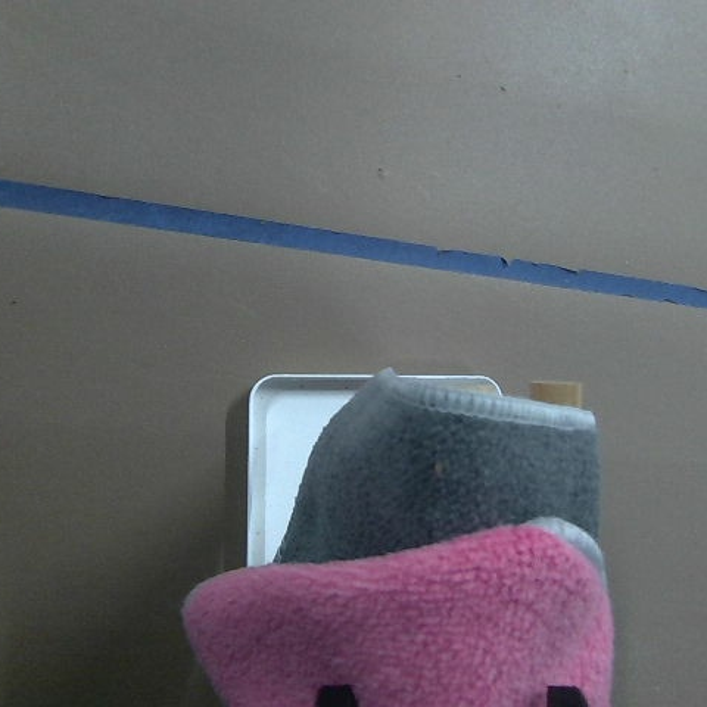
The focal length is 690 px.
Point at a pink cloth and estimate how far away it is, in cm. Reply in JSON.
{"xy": [479, 619], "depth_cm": 14.8}
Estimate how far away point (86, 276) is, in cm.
25.6
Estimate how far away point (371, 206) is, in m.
0.290
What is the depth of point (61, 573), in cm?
25.0
